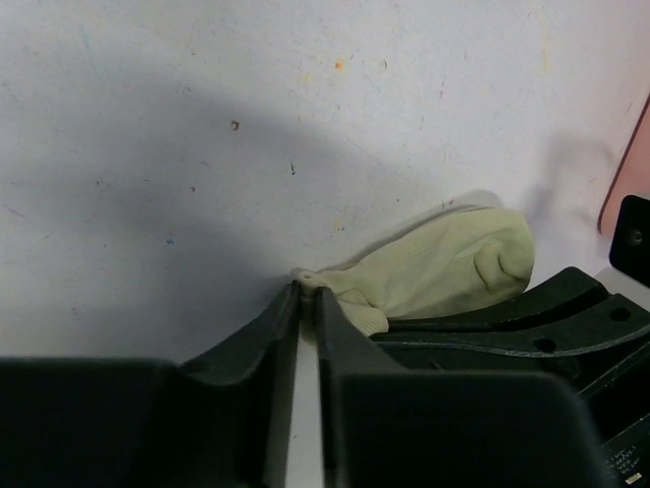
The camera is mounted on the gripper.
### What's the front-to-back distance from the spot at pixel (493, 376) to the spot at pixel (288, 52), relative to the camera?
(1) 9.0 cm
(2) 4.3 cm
1

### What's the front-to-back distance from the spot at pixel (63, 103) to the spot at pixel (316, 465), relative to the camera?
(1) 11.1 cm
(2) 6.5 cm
1

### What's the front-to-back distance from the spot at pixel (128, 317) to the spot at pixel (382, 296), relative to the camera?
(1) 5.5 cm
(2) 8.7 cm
1

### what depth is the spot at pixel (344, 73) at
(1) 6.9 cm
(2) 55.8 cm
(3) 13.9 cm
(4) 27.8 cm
3

